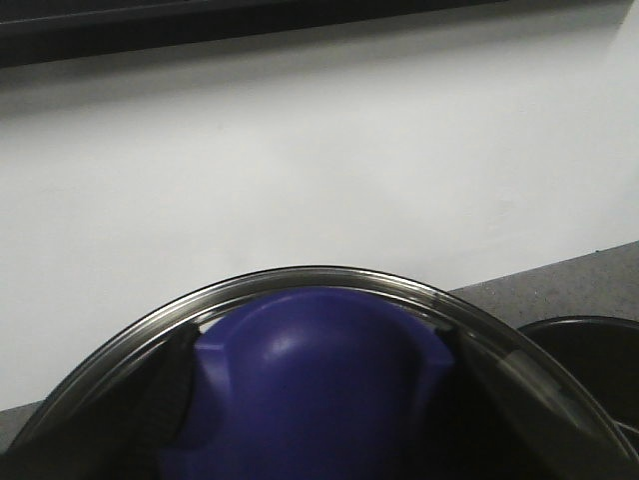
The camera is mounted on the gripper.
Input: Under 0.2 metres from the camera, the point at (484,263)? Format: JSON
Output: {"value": false}
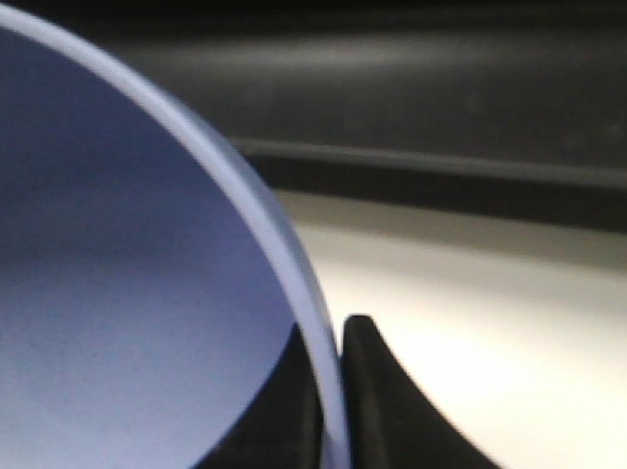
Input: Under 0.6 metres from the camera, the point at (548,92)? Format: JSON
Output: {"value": true}
